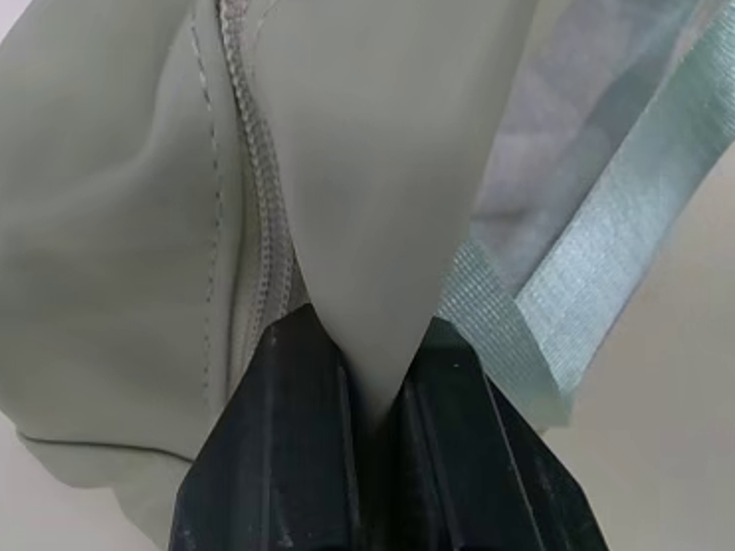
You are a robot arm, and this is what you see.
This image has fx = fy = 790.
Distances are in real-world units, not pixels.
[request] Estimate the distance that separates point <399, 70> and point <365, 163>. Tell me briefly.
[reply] About 0.4 inches, straight-line.
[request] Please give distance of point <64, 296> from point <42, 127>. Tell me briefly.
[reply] approx 0.9 inches
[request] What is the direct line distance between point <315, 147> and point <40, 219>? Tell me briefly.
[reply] Just about 1.7 inches.
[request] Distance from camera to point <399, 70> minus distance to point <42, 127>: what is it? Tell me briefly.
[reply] Just about -0.9 inches.
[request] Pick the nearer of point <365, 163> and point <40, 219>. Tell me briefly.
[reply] Point <365, 163>, I think.
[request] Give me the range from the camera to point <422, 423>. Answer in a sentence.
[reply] The camera is 2.7 inches from point <422, 423>.
